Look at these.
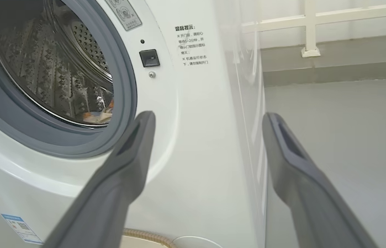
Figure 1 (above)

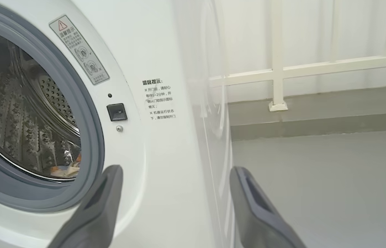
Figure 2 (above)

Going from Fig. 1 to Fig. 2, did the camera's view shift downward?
no
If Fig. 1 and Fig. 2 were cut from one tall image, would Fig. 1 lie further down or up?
down
